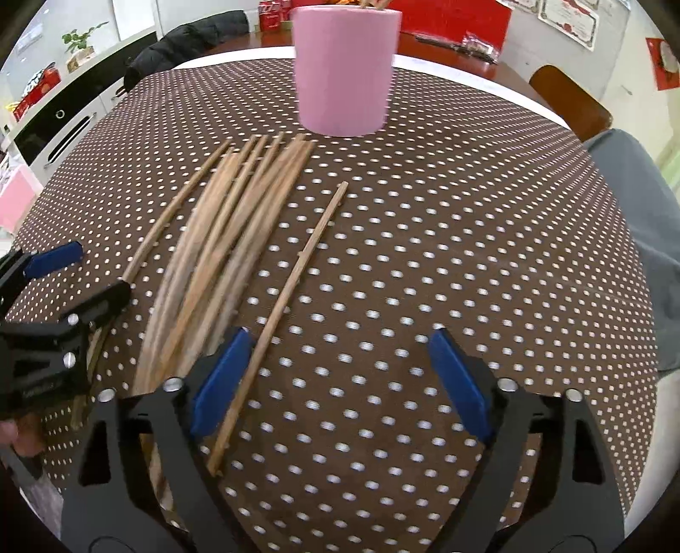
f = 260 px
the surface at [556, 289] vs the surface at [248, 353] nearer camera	The surface at [248, 353].
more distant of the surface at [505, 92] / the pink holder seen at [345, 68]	The surface at [505, 92].
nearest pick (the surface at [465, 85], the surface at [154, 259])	The surface at [154, 259].
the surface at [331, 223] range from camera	0.155m.
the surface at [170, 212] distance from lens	0.157m.
